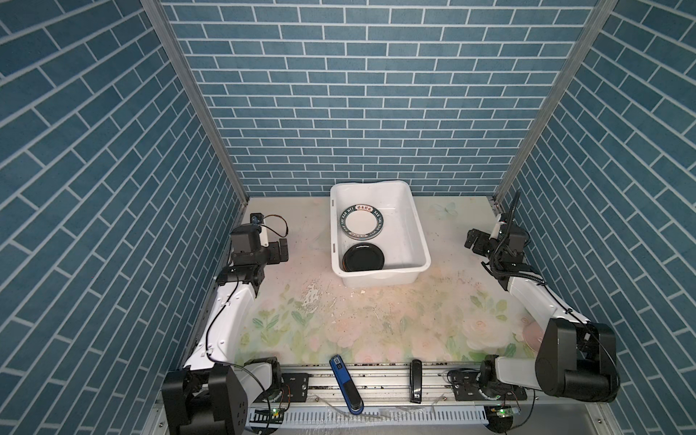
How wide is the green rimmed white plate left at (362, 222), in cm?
18.6
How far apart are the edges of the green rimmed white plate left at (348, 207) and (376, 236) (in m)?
0.187
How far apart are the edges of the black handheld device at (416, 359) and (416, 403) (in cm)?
10.3
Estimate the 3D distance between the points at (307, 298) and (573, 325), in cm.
73.0
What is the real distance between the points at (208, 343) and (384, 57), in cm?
85.4
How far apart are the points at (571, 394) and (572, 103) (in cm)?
84.1
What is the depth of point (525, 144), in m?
1.042
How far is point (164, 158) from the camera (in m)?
0.763
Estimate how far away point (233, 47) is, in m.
0.799
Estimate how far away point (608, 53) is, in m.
0.733
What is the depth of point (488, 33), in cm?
77.3
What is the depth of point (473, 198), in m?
1.251
